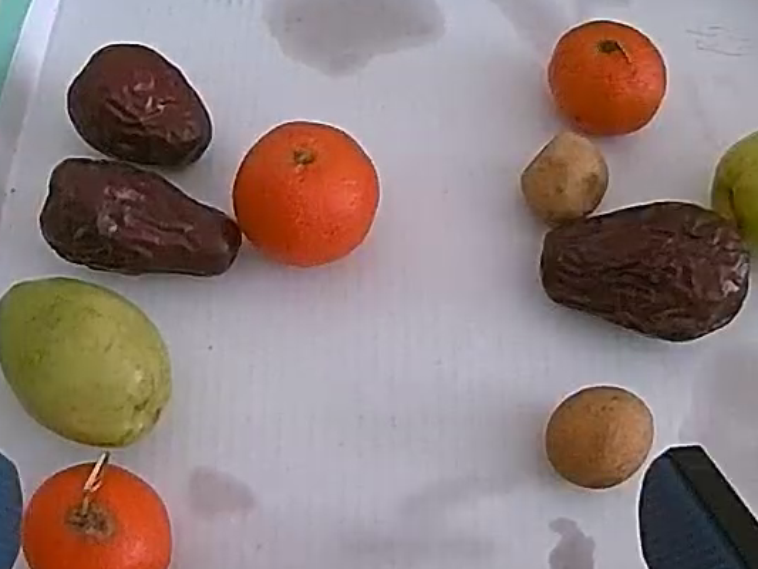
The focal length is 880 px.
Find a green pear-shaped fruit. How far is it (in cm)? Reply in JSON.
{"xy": [80, 350], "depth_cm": 20.1}
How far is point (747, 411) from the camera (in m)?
0.219
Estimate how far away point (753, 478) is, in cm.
21.0
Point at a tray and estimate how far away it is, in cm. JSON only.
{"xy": [347, 465], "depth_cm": 22.1}
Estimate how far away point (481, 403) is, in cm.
22.6
